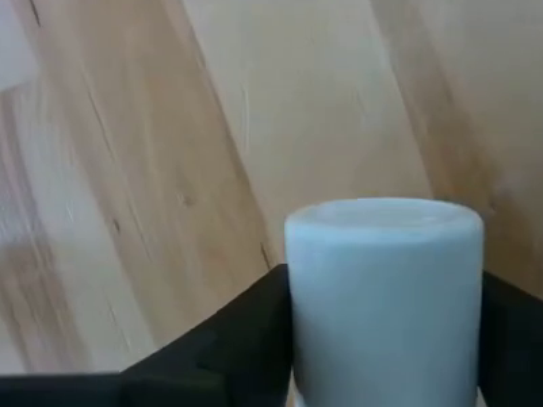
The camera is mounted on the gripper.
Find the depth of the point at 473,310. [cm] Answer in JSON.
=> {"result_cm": 8}
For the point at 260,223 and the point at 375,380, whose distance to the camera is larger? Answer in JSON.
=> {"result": "point at 260,223"}
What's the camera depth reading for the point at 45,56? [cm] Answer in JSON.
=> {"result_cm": 13}
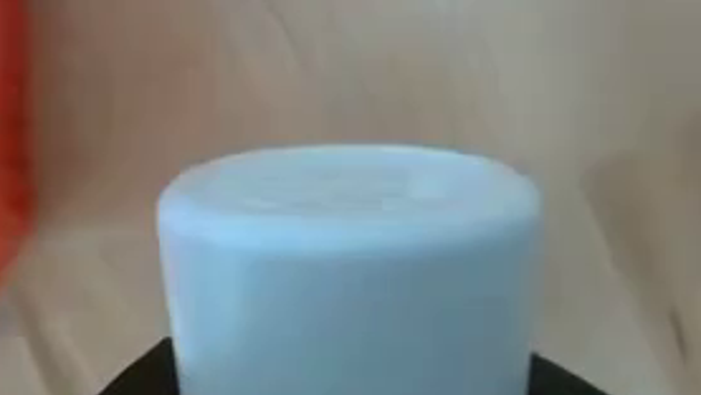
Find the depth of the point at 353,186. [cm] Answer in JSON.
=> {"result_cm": 9}
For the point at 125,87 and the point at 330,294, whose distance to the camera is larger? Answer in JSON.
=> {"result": "point at 125,87"}
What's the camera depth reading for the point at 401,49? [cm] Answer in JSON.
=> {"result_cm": 15}
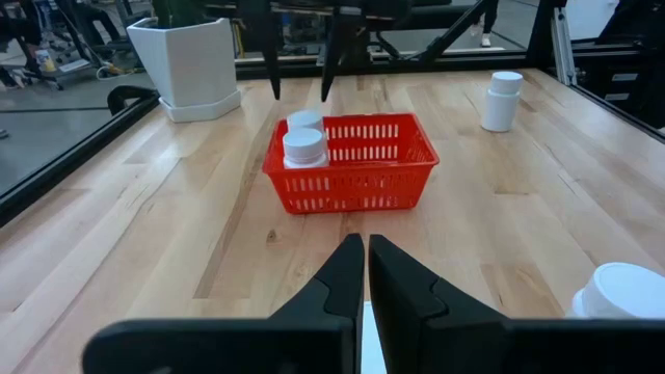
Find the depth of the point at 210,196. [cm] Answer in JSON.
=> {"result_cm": 37}
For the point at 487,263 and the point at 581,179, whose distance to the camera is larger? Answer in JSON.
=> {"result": "point at 581,179"}
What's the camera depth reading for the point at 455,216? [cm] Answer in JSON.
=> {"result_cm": 32}
